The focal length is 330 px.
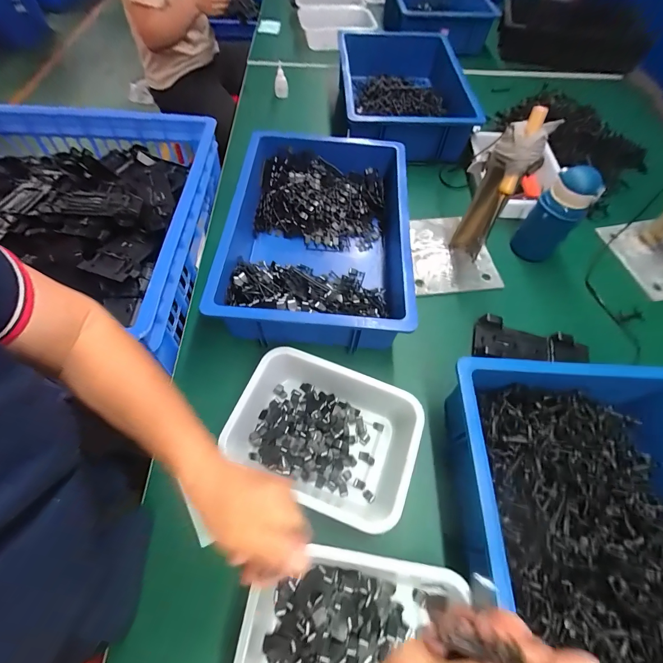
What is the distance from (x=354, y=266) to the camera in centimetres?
66.3

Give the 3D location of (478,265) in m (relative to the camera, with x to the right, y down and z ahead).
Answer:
(0.298, -0.135, 0.671)

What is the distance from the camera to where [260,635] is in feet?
1.36

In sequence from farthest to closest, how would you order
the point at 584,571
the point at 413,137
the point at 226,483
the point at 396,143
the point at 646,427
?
the point at 413,137 → the point at 396,143 → the point at 646,427 → the point at 584,571 → the point at 226,483

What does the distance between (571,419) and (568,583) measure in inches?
7.47

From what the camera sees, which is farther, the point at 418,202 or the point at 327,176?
the point at 418,202

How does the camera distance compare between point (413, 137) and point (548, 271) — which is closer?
point (548, 271)

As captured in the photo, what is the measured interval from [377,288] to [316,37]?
39.94 inches

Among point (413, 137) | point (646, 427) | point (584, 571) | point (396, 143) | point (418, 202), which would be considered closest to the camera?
point (584, 571)

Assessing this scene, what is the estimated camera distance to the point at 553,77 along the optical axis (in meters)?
1.04

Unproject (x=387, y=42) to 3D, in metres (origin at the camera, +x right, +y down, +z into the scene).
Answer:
(0.169, -0.867, 0.990)

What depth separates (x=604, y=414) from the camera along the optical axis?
1.587 ft

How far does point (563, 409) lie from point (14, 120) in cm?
121.1

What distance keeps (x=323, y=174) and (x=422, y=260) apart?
286mm

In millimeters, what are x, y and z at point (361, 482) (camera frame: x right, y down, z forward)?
(43, 215, 471)

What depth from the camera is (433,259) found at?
0.68m

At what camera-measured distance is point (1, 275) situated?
24.5 centimetres

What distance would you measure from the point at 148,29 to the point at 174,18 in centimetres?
10.1

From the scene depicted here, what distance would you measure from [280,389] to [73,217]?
51.2 cm

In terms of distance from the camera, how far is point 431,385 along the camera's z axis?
73.3 centimetres

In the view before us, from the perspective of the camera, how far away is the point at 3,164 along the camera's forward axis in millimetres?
766

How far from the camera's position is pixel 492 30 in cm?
105.9

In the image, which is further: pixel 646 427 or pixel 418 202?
pixel 418 202
